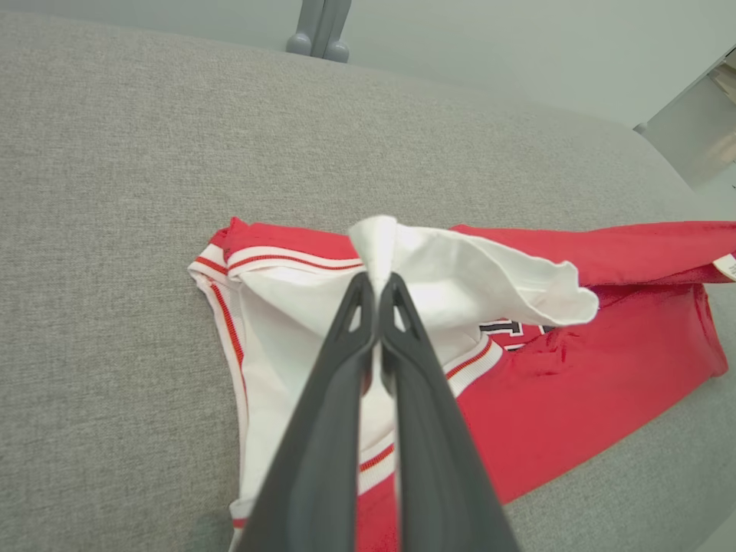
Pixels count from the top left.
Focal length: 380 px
(1) How far are the point at <348, 216> and the point at <66, 207> from each other, in centimetres? Leave out the unit.
Solution: 15.7
(2) Please tell me the depth of the point at <511, 432> as seen from the camera. Give it in centimetres. Leave out the unit.
Solution: 22.4
(3) Of the point at <348, 216> and the point at <66, 207>, which is a longer way from the camera?
Solution: point at <348, 216>
(4) The point at <695, 470> is how far from the point at <511, 432>, in centimetres? Leave out the unit.
Solution: 19.3
